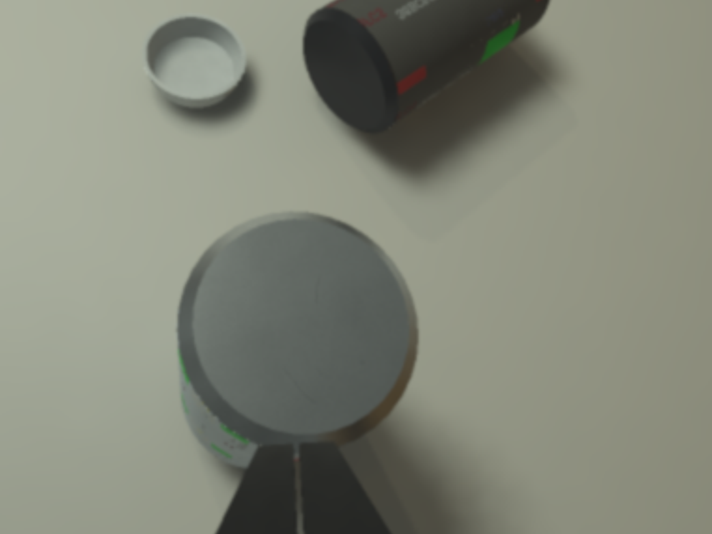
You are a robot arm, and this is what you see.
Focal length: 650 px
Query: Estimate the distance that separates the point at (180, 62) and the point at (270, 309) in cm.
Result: About 20.5 centimeters.
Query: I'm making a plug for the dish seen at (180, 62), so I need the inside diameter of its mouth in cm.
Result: About 4.7 centimeters.
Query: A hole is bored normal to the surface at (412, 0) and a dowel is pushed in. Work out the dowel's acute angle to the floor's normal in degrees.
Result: About 0 deg.
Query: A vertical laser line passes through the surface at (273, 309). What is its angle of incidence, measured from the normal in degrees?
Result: About 0 deg.
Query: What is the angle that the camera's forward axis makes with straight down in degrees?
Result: About 23 deg.
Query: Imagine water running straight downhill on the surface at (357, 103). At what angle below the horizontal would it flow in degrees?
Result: About 90 deg.
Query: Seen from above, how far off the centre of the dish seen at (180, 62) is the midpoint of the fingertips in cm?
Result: About 20.0 centimeters.
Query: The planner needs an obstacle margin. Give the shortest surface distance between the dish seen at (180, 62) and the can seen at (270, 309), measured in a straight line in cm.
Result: About 10.7 centimeters.
